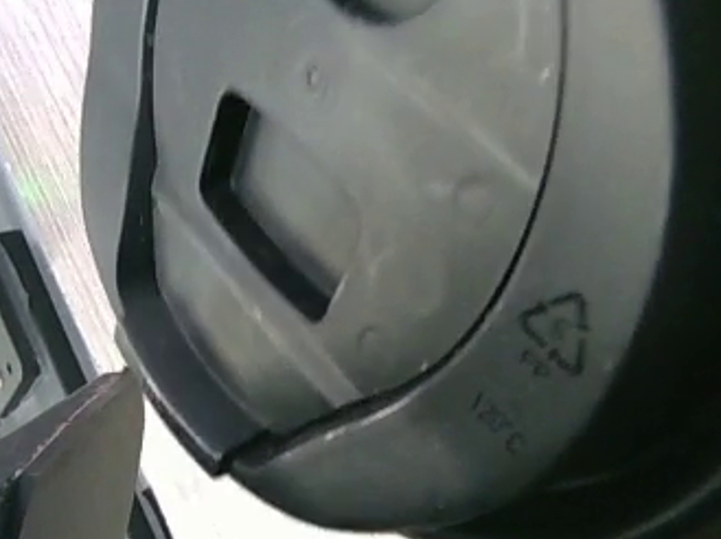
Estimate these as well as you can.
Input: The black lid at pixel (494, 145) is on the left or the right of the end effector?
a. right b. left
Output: a. right
